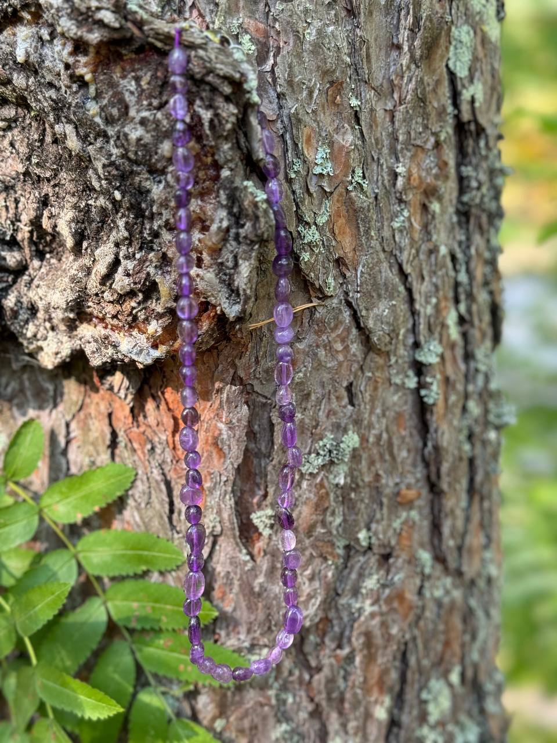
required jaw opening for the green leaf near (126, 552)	16 millimetres
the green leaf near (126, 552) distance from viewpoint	345 millimetres
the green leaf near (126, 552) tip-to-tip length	38 millimetres
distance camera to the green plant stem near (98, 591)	351 millimetres
